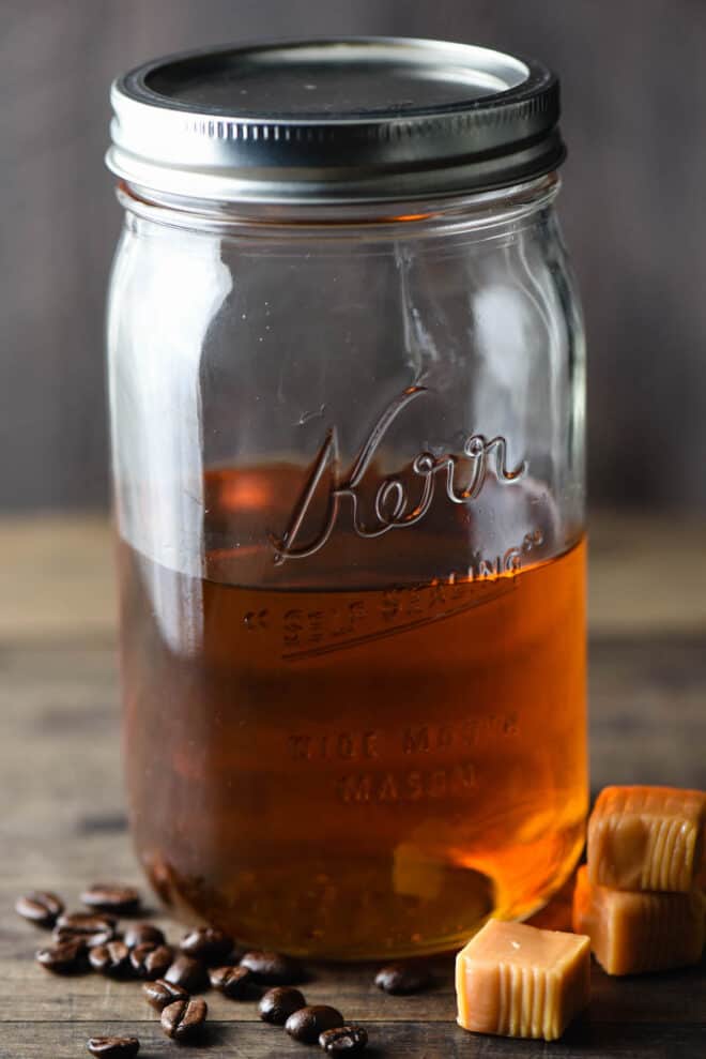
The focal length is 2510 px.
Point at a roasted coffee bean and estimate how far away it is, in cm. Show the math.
Location: (273, 967)
Edges: (241, 959), (303, 974)
Size in pixels = √((303 − 241)² + (974 − 959)²) = 64 px
True size ≈ 1.2 cm
Depth = focal length × true size / size in pixels = 2510 × 1.2 / 64 = 47.1 cm
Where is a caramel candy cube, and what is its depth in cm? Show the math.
Location: (522, 980)
Edges: (456, 988), (589, 972)
Size in pixels = √((589 − 456)² + (988 − 972)²) = 134 px
True size ≈ 2.5 cm
Depth = focal length × true size / size in pixels = 2510 × 2.5 / 134 = 46.8 cm
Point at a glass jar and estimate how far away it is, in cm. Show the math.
Location: (346, 489)
Edges: (333, 46), (365, 952)
Size in pixels = √((365 − 333)² + (952 − 46)²) = 907 px
True size ≈ 17.3 cm
Depth = focal length × true size / size in pixels = 2510 × 17.3 / 907 = 47.9 cm
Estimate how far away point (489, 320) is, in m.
0.477
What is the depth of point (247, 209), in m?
0.457
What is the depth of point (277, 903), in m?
0.491
